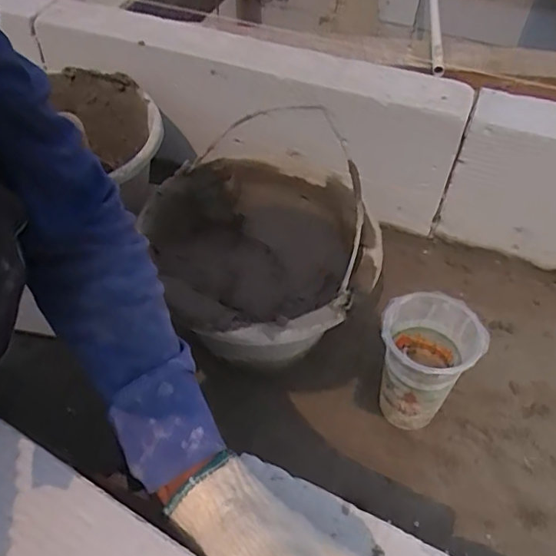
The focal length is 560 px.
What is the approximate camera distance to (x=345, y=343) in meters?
0.719

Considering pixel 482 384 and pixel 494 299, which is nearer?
pixel 482 384

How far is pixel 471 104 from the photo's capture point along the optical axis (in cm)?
60.1

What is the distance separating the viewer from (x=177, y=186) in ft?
2.036

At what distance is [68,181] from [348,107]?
16.66 inches

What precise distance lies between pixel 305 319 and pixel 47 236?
0.826ft

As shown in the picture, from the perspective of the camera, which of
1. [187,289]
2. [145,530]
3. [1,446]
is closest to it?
[145,530]

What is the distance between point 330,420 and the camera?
623mm

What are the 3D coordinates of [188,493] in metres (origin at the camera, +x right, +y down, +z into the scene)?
(-0.053, 0.129, 0.329)

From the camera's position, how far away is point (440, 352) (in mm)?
588

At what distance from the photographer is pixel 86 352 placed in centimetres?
37.4

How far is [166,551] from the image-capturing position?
1.023ft

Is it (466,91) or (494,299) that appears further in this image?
(494,299)

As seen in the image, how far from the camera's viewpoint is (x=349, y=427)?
619 mm

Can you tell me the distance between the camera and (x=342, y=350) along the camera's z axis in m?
0.713

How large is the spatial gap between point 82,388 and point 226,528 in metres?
0.370

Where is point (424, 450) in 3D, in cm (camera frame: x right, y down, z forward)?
(15.8, 18.7, 60.5)

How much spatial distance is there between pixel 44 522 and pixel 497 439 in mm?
482

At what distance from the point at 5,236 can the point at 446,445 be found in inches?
19.90

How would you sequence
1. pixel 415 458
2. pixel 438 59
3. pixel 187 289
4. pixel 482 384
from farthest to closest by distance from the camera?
pixel 438 59, pixel 482 384, pixel 415 458, pixel 187 289

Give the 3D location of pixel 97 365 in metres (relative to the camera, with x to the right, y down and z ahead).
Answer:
(-0.122, 0.059, 0.371)

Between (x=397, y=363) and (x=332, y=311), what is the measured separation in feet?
0.257

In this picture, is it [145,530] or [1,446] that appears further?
[1,446]
